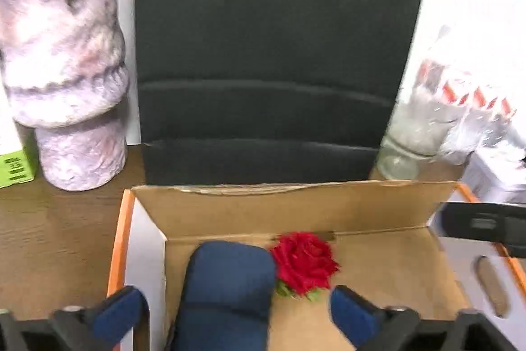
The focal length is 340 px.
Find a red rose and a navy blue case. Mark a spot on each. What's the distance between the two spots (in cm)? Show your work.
Red rose: at (304, 268), depth ≈ 27.1 cm
Navy blue case: at (227, 289), depth ≈ 24.7 cm
Offset in the image plane ≈ 6.3 cm
Depth offset = 27.1 - 24.7 = 2.4 cm
Distance = √(offset in the image plane² + depth offset²) = √(6.3² + 2.4²) = 6.7 cm
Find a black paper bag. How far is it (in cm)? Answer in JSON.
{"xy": [275, 40], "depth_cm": 26.3}
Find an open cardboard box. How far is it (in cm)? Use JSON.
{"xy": [283, 198], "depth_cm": 28.4}
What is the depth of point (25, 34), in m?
0.21
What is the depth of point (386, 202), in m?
0.30
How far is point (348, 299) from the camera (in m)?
0.12
